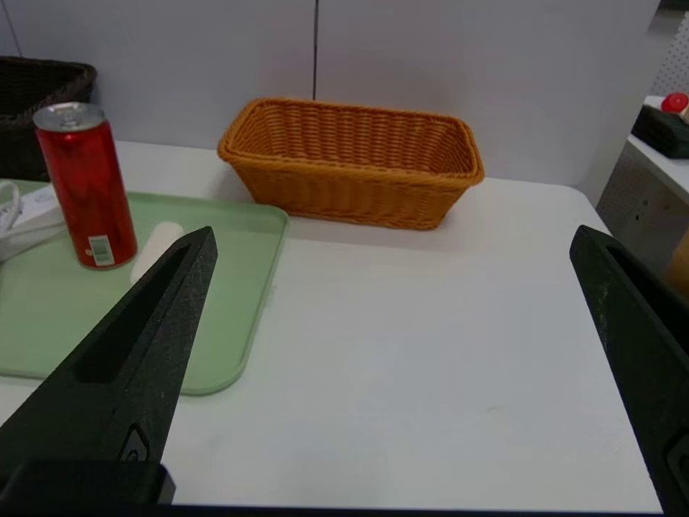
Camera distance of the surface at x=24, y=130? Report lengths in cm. 51.2 cm
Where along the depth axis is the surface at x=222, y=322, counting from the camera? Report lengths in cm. 41.8 cm
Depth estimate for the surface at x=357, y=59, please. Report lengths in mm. 607 mm
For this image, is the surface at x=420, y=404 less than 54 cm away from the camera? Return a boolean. true
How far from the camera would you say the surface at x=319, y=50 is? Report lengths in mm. 605 mm
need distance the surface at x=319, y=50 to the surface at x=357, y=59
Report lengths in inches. 2.0 in
